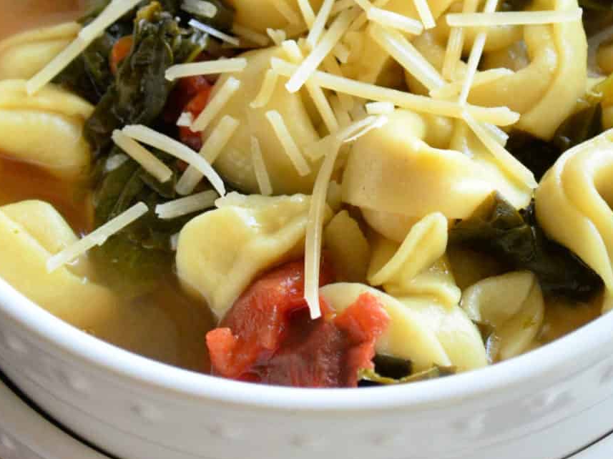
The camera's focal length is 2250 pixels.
Length of the shredded parmesan cheese located at (405, 99)?
3.9 cm
Guess how far the shredded parmesan cheese located at (405, 99) is from the lens.
35.8 cm
How wide is the red tomato located at (295, 335) from the gripper's point of view?
2.6 cm
